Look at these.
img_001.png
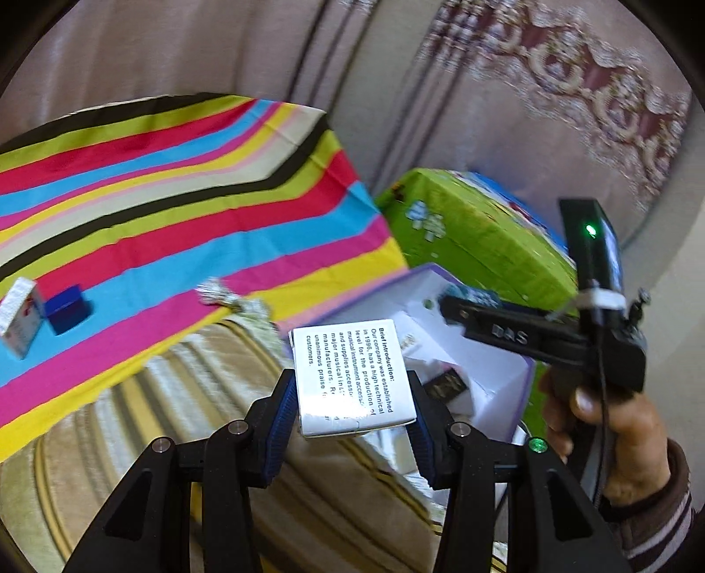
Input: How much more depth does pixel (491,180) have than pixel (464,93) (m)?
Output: 0.225 m
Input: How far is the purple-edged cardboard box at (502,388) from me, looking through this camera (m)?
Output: 0.385 m
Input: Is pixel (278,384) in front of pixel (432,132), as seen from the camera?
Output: Yes
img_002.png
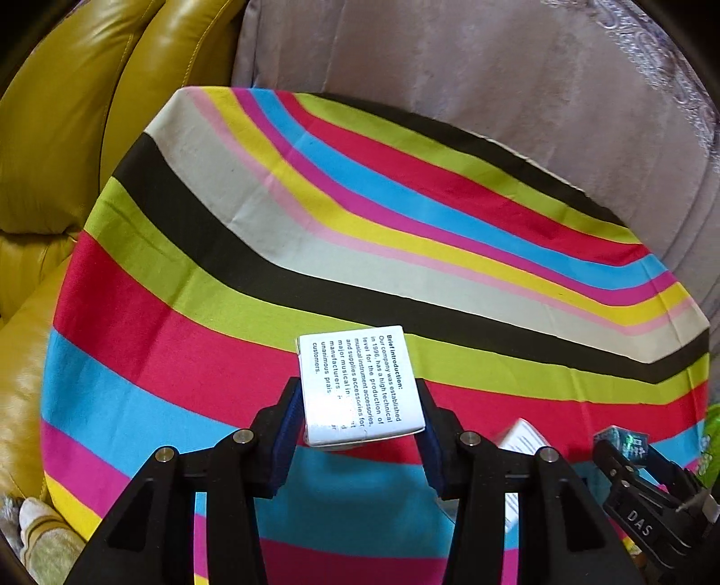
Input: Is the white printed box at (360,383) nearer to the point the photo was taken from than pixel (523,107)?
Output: Yes
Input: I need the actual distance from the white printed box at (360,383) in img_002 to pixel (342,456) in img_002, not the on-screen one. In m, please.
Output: 0.091 m
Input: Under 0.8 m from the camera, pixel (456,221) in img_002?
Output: Yes
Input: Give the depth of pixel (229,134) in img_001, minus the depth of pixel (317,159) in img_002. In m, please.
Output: 0.152 m
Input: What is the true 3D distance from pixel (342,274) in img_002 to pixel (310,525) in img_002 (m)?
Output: 0.210 m
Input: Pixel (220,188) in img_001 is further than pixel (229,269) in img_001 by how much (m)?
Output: 0.115 m
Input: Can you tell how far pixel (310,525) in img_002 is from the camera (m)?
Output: 0.117 m
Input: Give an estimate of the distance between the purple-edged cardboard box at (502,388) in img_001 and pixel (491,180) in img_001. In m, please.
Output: 0.861 m
